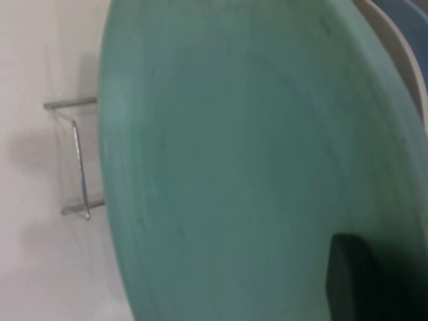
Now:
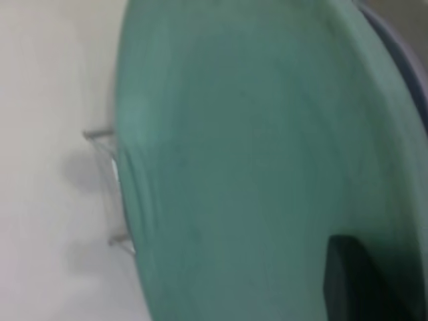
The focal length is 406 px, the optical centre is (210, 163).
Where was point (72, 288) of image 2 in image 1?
[21, 256]
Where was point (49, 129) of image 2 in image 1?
[9, 96]
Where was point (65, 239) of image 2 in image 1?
[18, 207]
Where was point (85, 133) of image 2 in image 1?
[46, 105]
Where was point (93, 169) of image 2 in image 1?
[51, 140]
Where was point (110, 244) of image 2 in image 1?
[63, 214]
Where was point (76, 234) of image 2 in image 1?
[29, 203]
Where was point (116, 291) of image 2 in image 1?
[66, 261]
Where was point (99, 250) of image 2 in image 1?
[52, 220]
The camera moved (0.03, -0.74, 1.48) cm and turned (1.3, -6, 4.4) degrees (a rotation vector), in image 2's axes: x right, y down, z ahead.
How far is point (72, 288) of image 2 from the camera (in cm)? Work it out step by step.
Match in image 1: (21, 256)
Lens distortion: small
Without the rotation = (21, 256) rotated by (-1.3, 6, -4.4) degrees = (77, 274)
Disparity in y = 274 - 288 = -14 px
Pixels from centre = 274 - 163 = 111 px
Depth = (focal length * move down - pixels from centre * move ahead) / disparity = (406 * (-0.74) - 111 * 1.48) / (-14) = (-300.44 - 164.28) / (-14) = -464.72 / (-14) = 33.2 cm
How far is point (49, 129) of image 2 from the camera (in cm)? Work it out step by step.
Match in image 1: (9, 96)
Lens distortion: small
Without the rotation = (9, 96) rotated by (-1.3, 6, -4.4) degrees = (56, 121)
Disparity in y = 121 - 129 = -8 px, too small to triangulate
Depth by eye: about 32.6 cm
